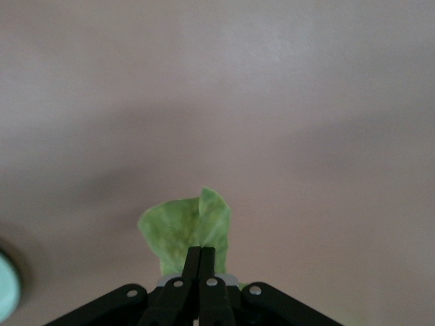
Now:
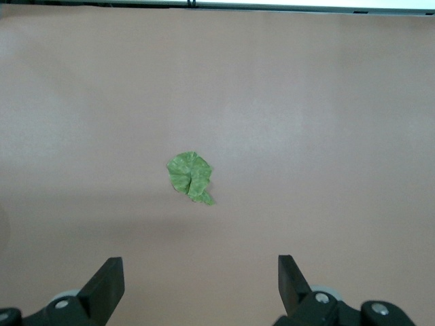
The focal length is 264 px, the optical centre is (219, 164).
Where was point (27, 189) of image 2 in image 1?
[48, 202]
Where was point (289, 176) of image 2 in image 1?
[406, 111]
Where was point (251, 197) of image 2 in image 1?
[355, 150]
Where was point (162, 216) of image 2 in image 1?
[241, 197]
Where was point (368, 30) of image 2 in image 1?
out of view
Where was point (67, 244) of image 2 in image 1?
[125, 256]
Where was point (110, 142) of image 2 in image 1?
[146, 111]
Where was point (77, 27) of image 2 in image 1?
out of view
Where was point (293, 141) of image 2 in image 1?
[414, 57]
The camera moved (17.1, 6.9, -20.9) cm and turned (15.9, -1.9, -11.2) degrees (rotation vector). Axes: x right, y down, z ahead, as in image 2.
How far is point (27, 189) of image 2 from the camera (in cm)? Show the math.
In image 1: (48, 202)
Lens distortion: small
Corrected for the turn = (48, 202) rotated by (-15.9, 1.9, 11.2) degrees = (38, 244)
Parallax in y = 244 - 189 = 55 px
Pixels from centre = 244 - 164 = 80 px
Depth = (focal length * move down - pixels from centre * move ahead) / parallax = (264 * 6.9 - 80 * (-20.9)) / 55 = (1821.6 - (-1672)) / 55 = 3493.6 / 55 = 63.5 cm
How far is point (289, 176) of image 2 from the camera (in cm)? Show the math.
In image 1: (406, 111)
Lens distortion: small
Corrected for the turn = (406, 111) rotated by (-15.9, 1.9, 11.2) degrees = (420, 223)
Parallax in x = 420 - 289 = 131 px
Pixels from centre = 420 - 219 = 201 px
Depth = (focal length * move right - pixels from centre * move ahead) / parallax = (264 * 17.1 - 201 * (-20.9)) / 131 = (4514.4 - (-4200.9)) / 131 = 8715.3 / 131 = 66.5 cm
